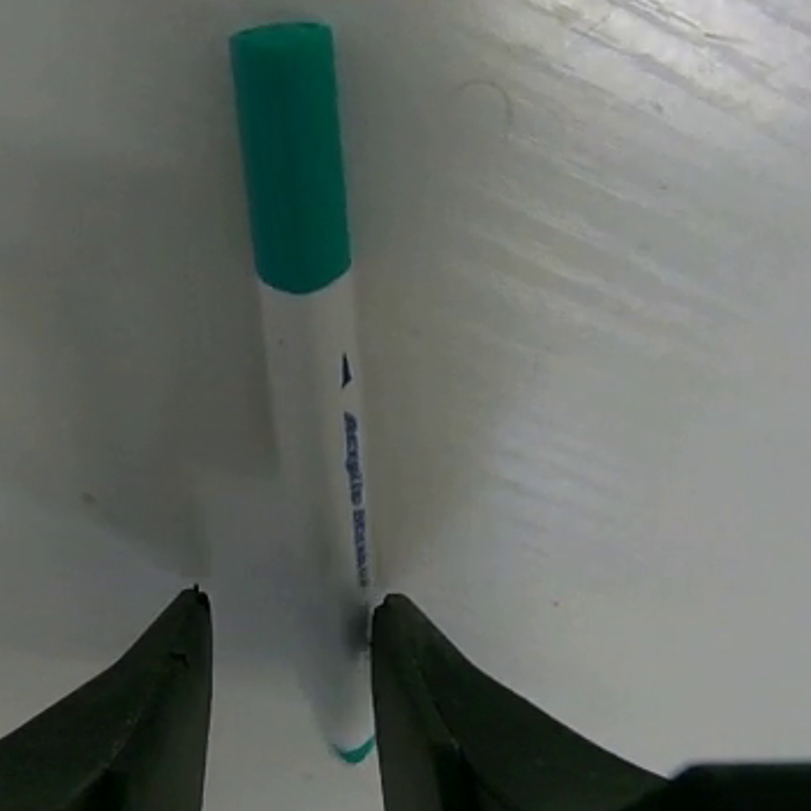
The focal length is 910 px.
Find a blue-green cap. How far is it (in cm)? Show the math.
Location: (283, 63)
Endpoints: (279, 23), (306, 292)
Apparent size = √((306 − 279)² + (292 − 23)²) = 270 px
True size ≈ 3.1 cm
Distance from the camera = focal length × true size ÷ apparent size = 910 × 3.1 ÷ 270 = 10.4 cm
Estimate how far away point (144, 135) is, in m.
0.114
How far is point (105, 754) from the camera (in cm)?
8.2
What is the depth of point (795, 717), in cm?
16.7
